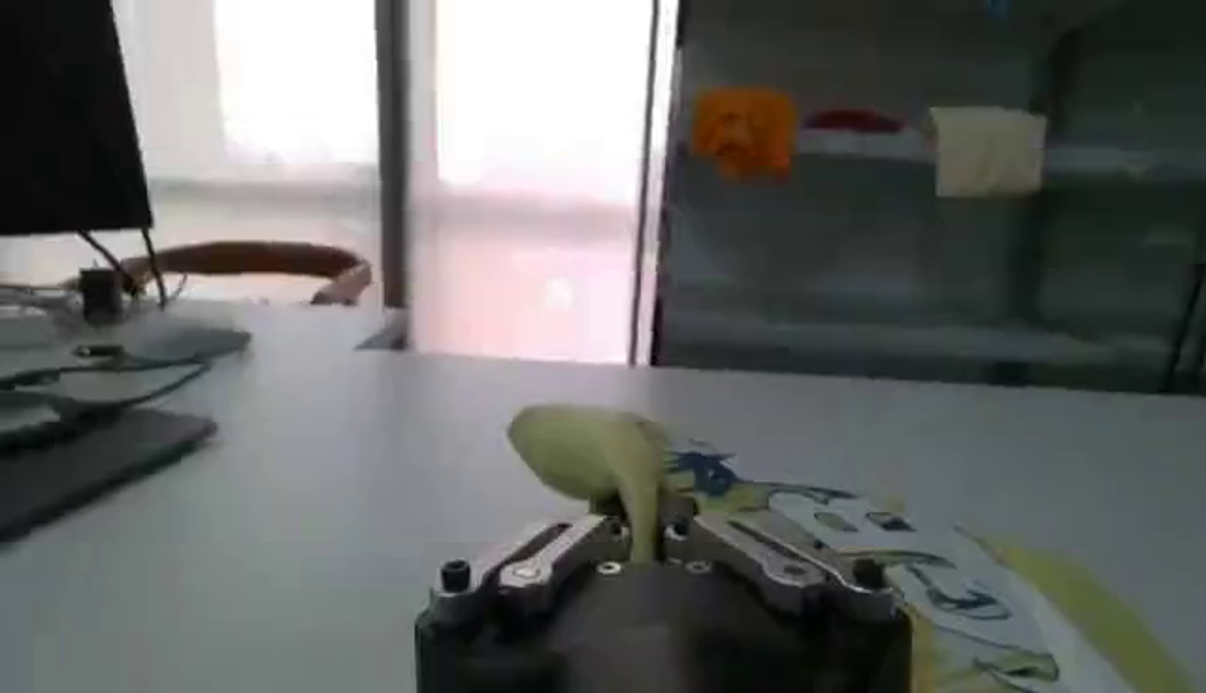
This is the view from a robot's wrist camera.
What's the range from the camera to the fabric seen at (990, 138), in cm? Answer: 110.0 centimetres or so.
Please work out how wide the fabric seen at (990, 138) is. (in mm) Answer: Maybe 193 millimetres.
